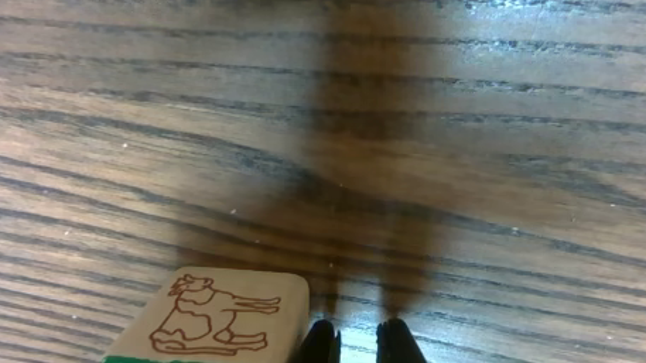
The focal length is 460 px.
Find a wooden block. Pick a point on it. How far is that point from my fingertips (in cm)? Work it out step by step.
Where the fingertips would meet: pixel (347, 345), depth ≈ 9.5 cm
Wooden block: pixel (195, 360), depth ≈ 7.4 cm
Forward = object depth - fingertip depth = 7.4 - 9.5 = -2.1 cm
Right of the fingertips ≈ -2.4 cm
Down from the fingertips ≈ -0.5 cm
Total distance = √(forward² + right² + down²) = √((-2.1)² + (-2.4)² + (-0.5)²) = 3.2 cm
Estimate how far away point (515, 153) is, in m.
0.089
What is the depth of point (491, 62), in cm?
8.5
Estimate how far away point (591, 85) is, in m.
0.084
